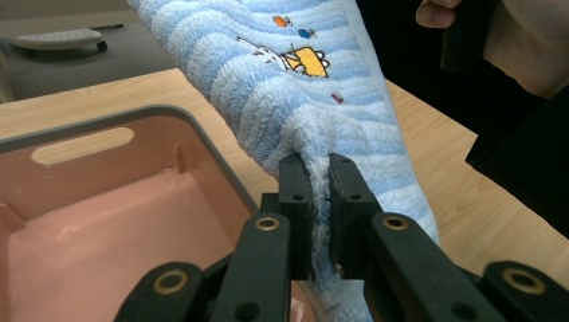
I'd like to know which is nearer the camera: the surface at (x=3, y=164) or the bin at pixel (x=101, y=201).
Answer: The surface at (x=3, y=164) is closer.
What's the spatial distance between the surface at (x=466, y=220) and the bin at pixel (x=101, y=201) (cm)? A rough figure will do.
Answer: 41 cm
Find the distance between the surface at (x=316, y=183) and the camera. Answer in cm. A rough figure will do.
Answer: The camera is 10 cm from the surface at (x=316, y=183).
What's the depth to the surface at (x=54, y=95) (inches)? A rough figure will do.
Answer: Maybe 17 in.
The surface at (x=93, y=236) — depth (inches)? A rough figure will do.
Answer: Close to 11 in.
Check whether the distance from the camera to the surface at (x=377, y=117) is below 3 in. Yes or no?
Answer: no
